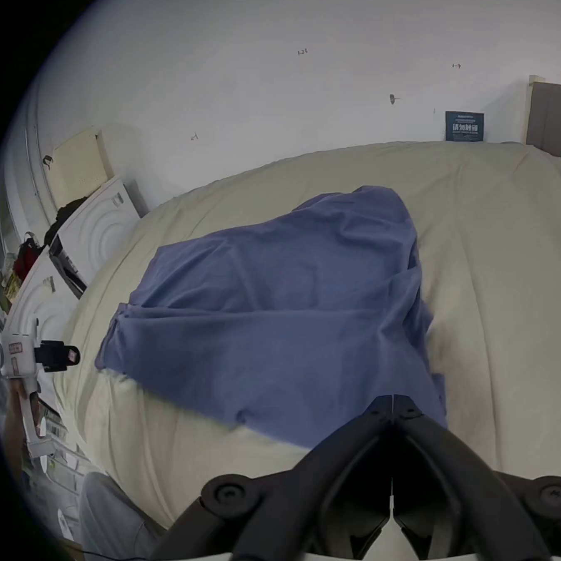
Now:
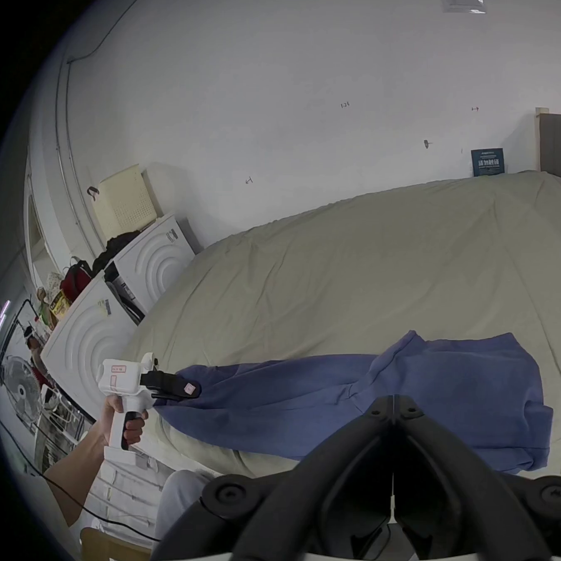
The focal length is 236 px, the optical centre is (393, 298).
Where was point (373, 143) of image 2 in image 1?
[331, 95]
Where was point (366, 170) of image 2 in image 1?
[319, 126]
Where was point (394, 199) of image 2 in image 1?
[340, 158]
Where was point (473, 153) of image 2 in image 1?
[448, 114]
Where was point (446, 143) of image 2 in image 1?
[417, 100]
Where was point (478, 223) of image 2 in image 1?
[429, 190]
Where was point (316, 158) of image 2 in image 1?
[266, 111]
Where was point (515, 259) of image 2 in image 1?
[469, 245]
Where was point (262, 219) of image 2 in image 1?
[207, 179]
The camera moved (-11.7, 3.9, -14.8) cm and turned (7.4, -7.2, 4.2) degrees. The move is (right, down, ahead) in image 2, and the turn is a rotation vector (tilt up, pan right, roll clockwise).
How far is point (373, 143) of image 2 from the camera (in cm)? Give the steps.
Match in image 1: (331, 95)
Lens distortion: too large to triangulate
Estimated depth ≈ 99.5 cm
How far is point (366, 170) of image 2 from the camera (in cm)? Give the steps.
Match in image 1: (319, 126)
Lens distortion: too large to triangulate
Estimated depth ≈ 108.6 cm
